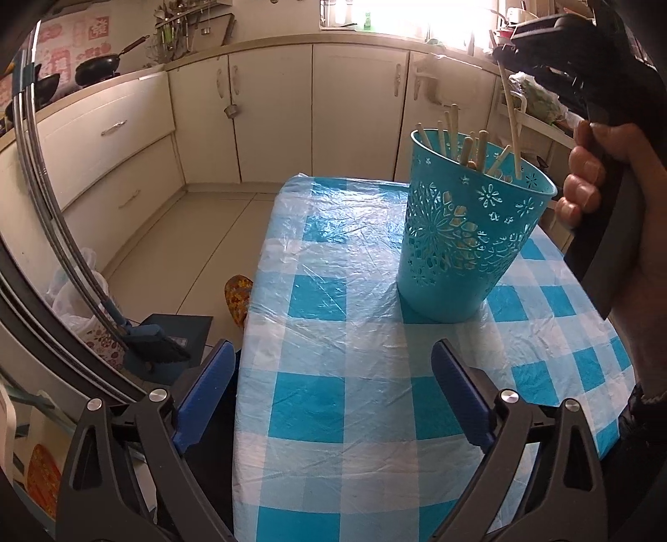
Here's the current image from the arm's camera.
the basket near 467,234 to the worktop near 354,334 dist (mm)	131
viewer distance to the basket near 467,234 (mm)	161
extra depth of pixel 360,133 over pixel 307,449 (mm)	810
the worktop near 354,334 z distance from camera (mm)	230
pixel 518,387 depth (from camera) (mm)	180
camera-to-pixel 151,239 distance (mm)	1000
